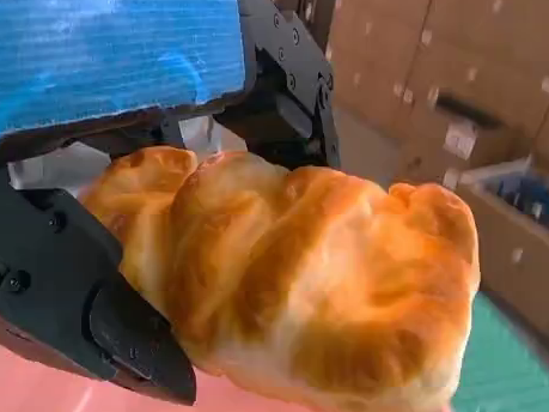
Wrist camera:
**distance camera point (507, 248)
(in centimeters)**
138.7 cm.

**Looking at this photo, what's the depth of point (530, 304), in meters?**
1.351 m.

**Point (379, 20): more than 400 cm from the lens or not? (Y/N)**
N.

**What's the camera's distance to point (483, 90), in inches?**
68.0 in.

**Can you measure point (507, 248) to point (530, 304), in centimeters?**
16.0 cm.

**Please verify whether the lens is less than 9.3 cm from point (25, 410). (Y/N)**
N.

